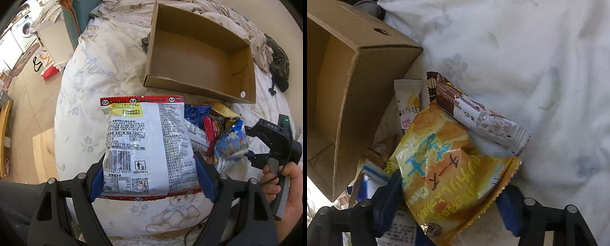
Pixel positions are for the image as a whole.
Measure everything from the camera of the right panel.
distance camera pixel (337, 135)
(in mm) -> 99
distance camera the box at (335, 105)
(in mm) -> 212
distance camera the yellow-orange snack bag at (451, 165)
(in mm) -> 87
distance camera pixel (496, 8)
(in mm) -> 90
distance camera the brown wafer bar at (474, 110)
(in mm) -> 101
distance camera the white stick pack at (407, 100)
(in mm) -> 140
